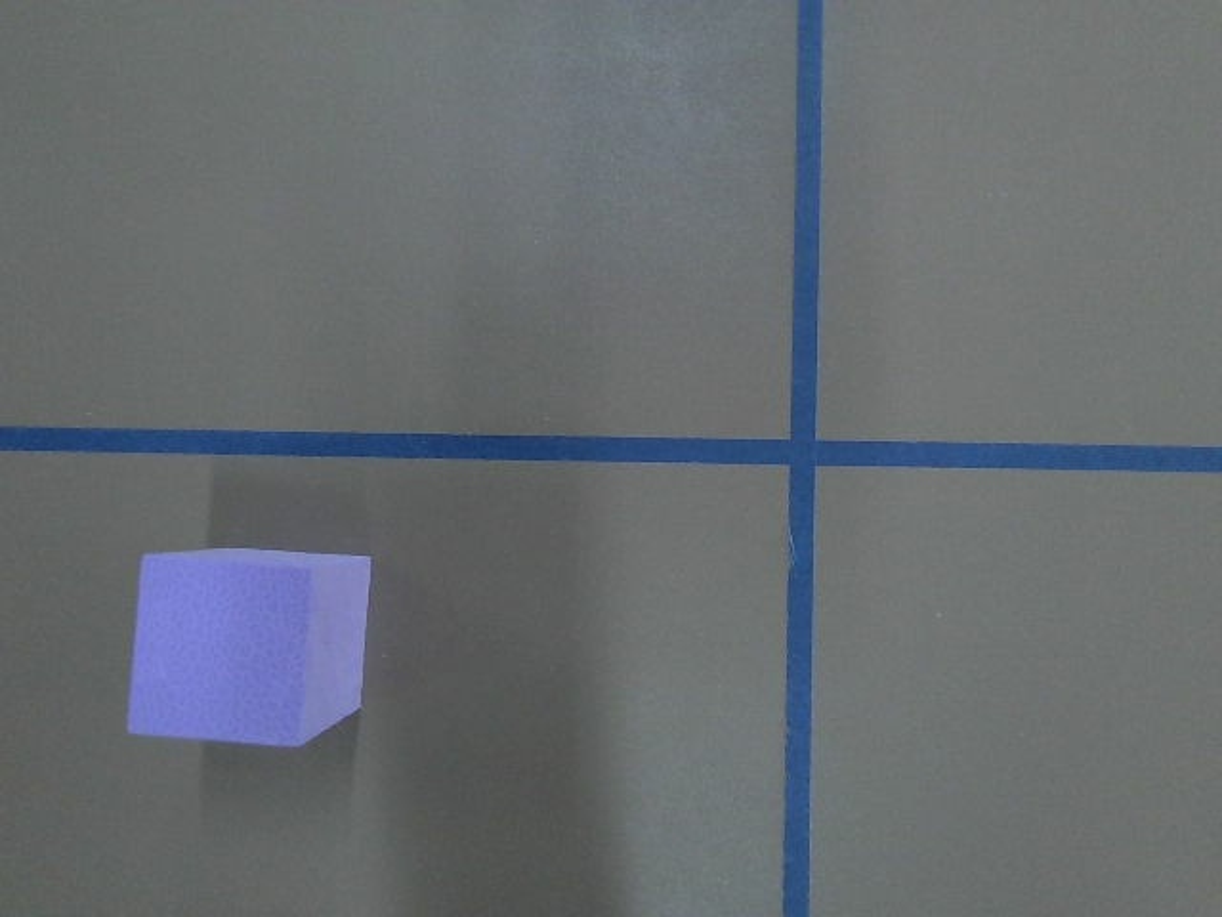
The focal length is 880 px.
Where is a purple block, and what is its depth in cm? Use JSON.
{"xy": [249, 654], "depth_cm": 29.7}
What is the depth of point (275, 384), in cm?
36.2
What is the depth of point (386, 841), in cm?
35.2
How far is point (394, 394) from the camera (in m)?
0.36
